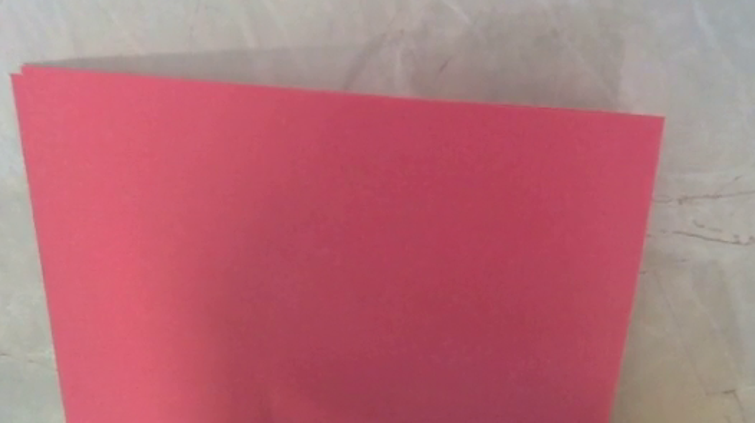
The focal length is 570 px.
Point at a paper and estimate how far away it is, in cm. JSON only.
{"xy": [373, 290], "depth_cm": 8.5}
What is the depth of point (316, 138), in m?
0.08
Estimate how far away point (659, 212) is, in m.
0.08
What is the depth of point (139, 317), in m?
0.09
